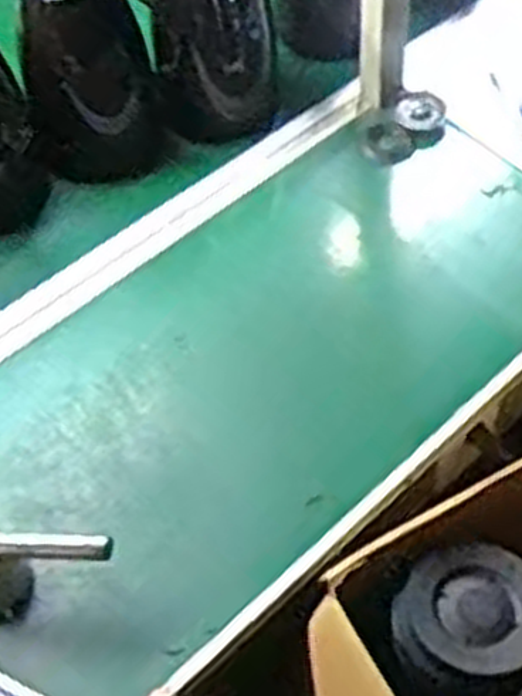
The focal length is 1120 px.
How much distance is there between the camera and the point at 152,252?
1.083 m

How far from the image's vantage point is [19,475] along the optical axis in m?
0.930

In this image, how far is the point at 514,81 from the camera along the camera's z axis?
3.918ft

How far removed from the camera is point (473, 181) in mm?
1126

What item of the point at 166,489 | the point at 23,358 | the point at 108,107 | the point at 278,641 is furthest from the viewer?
the point at 108,107

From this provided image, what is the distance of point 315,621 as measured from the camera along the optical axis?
2.703 ft

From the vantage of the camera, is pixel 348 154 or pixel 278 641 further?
pixel 348 154

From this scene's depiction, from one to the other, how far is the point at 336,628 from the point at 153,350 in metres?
0.317

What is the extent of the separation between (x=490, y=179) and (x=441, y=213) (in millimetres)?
66

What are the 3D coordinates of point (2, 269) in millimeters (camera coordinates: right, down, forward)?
(-243, -75, 1079)

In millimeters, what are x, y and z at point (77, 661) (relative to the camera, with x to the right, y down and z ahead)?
(-130, 223, 816)

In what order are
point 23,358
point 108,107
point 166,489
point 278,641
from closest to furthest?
point 278,641, point 166,489, point 23,358, point 108,107

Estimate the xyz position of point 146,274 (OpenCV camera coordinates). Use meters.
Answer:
(-0.107, -0.069, 1.066)

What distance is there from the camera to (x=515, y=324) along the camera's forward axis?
0.996 metres

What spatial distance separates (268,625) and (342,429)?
187 mm

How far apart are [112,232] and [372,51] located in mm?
334

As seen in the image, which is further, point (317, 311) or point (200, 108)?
point (200, 108)

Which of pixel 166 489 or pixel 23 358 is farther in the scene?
pixel 23 358

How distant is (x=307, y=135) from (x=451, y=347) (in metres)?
0.317

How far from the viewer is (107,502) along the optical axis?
90.2cm

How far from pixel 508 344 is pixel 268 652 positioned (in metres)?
0.350

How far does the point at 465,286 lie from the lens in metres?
1.042

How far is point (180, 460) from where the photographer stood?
0.928m
